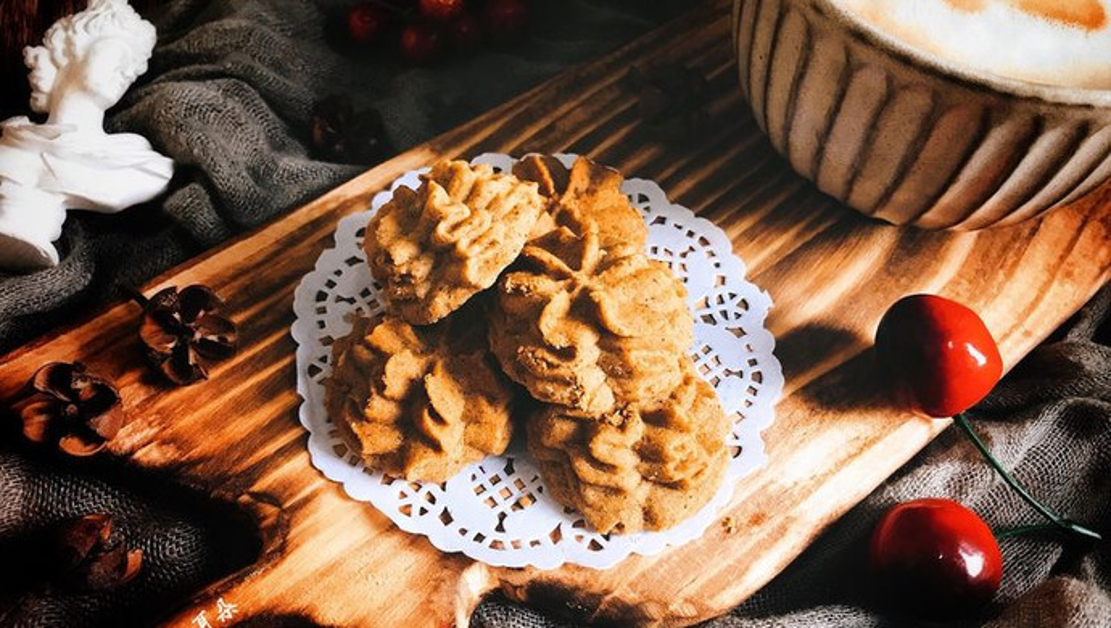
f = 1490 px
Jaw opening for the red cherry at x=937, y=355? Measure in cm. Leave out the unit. 2.5
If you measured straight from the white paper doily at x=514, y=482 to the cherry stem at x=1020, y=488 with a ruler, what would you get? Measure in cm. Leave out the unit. 11.4
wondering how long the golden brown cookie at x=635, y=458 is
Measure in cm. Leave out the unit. 4.0
